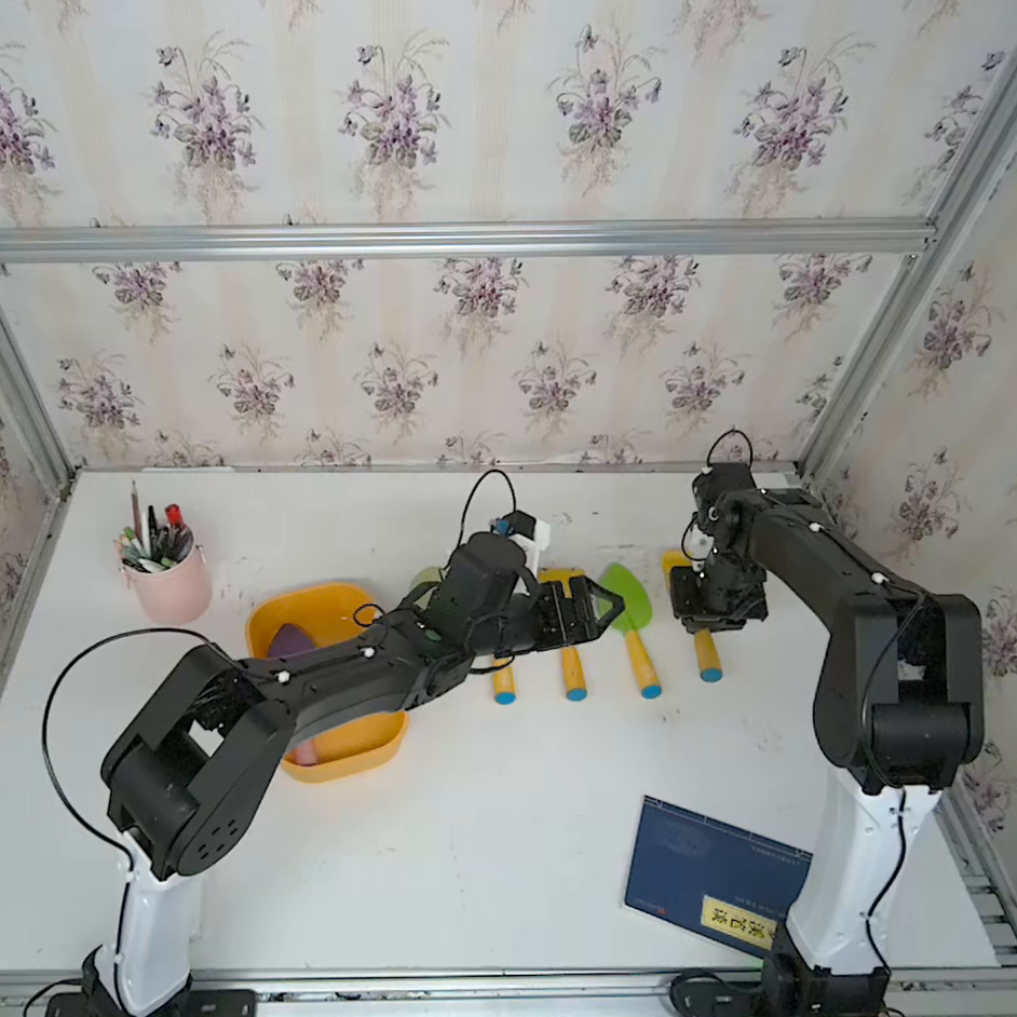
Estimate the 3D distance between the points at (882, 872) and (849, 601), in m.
0.218
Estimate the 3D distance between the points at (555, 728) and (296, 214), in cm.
70.9
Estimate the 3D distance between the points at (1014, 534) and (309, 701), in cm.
84.1
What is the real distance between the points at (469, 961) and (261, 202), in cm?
88.1
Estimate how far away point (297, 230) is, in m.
0.983
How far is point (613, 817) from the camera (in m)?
0.880
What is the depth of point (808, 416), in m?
1.213
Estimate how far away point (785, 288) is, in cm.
105.7
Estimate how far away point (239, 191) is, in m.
0.944
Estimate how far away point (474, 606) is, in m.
0.709
